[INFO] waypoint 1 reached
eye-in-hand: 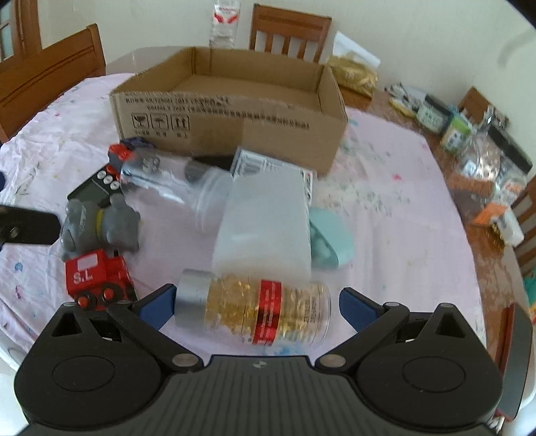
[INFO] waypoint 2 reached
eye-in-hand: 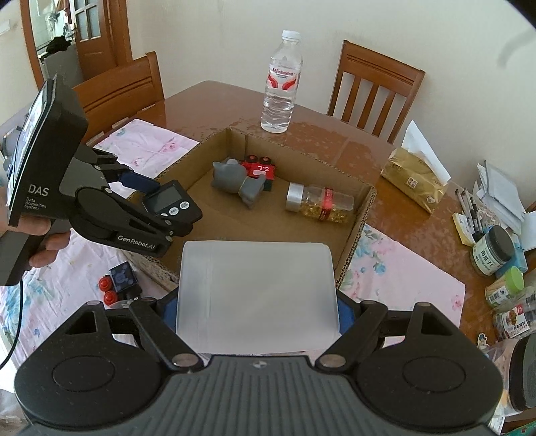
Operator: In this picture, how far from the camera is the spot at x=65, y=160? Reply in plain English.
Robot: About 11 cm.
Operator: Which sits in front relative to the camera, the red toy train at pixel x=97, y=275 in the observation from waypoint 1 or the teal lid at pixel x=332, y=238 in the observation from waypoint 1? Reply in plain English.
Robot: The red toy train is closest.
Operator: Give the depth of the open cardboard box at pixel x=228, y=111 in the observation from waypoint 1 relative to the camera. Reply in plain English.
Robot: 21 cm, roughly.
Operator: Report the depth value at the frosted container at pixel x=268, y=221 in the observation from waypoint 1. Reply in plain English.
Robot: It's roughly 17 cm from the lens.
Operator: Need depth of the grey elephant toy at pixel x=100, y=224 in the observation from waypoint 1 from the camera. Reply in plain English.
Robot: Approximately 16 cm.
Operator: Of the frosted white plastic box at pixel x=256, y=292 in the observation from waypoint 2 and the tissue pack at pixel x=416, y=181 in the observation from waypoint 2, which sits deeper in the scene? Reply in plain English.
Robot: The more distant is the tissue pack.
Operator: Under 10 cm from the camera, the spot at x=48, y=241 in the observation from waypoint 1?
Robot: No
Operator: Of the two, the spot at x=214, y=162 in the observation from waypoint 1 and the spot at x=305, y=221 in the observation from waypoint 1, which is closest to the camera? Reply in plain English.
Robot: The spot at x=305, y=221 in the observation from waypoint 1, by the look of it.
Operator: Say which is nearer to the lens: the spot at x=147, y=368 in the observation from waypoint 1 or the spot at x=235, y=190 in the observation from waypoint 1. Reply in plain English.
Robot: It looks like the spot at x=147, y=368 in the observation from waypoint 1 is nearer.
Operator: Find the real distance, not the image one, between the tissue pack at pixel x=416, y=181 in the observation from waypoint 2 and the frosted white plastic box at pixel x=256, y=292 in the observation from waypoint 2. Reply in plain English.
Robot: I get 42 cm.
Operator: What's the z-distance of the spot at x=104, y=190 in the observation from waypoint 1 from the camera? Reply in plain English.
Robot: It's 21 cm away.
